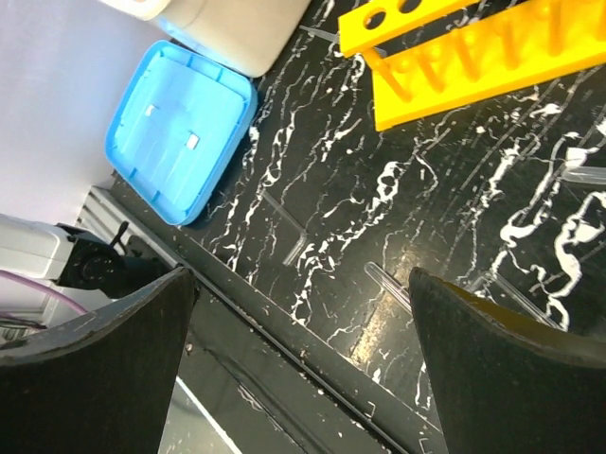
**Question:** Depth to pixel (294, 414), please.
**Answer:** approx. 39.2 centimeters

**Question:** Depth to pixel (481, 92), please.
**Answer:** approx. 33.9 centimeters

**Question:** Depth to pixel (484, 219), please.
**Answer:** approx. 32.6 centimeters

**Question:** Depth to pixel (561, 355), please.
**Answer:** approx. 6.4 centimeters

